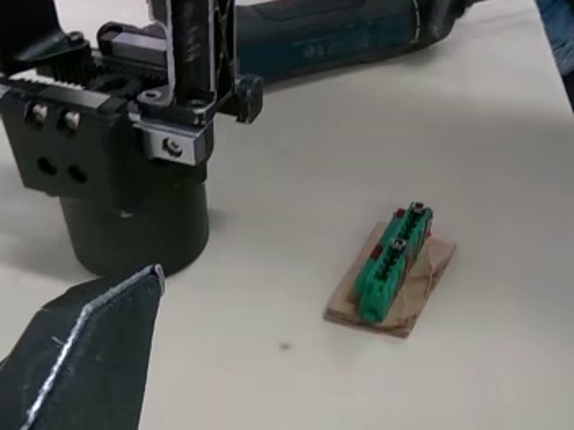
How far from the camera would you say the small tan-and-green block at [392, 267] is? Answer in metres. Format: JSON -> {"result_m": 0.20}
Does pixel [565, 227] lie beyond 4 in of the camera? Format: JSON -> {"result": true}
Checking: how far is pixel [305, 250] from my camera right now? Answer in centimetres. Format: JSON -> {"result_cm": 23}
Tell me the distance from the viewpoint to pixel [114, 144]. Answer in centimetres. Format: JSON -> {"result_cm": 18}
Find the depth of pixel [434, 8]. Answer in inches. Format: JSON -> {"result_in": 13}
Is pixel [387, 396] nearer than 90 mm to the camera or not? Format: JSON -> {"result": false}
